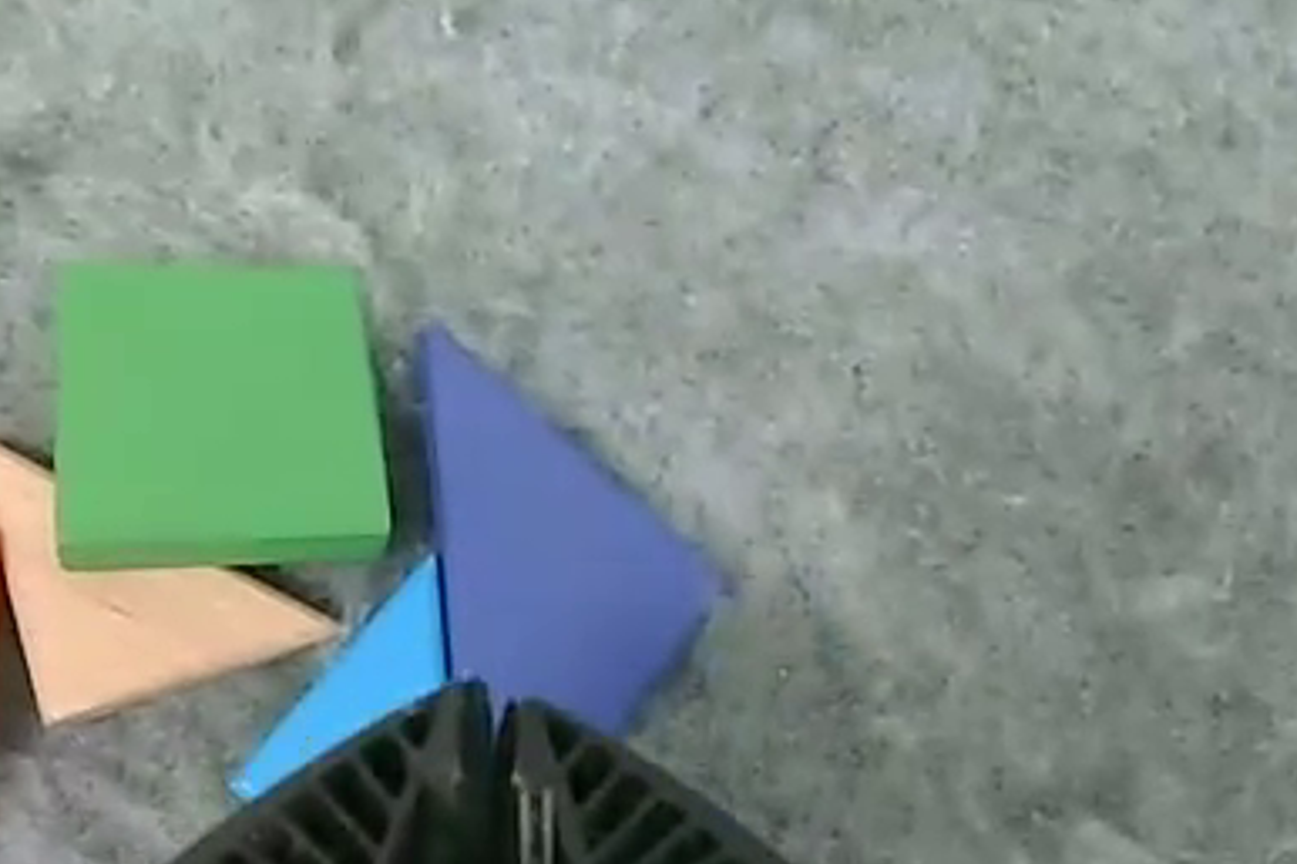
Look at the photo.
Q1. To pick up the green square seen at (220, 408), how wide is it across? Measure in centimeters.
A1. 3.4 centimeters

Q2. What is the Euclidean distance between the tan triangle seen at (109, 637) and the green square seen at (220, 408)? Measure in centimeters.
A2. 2.8 centimeters

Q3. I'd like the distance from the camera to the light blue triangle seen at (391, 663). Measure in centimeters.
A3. 17.0 centimeters

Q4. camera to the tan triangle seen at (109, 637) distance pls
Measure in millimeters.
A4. 167 millimeters

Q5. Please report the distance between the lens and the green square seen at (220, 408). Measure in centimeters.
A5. 16.9 centimeters

